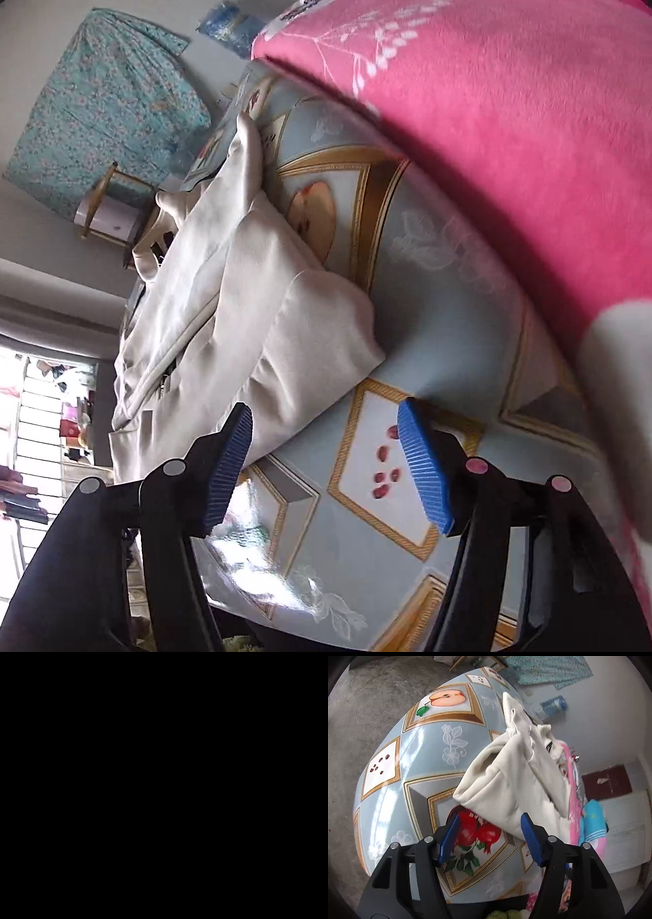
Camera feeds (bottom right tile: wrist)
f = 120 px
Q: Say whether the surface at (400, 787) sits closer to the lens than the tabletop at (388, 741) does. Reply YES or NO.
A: YES.
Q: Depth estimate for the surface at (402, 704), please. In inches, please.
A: Roughly 18.5 inches from the viewpoint.
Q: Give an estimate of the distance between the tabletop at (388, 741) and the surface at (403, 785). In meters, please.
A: Around 0.083 meters.
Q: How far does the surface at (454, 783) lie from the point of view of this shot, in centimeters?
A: 13.0 centimeters, roughly.
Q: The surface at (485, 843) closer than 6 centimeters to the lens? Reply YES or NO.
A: NO.
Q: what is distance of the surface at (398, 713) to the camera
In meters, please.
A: The surface at (398, 713) sits about 0.455 meters away.
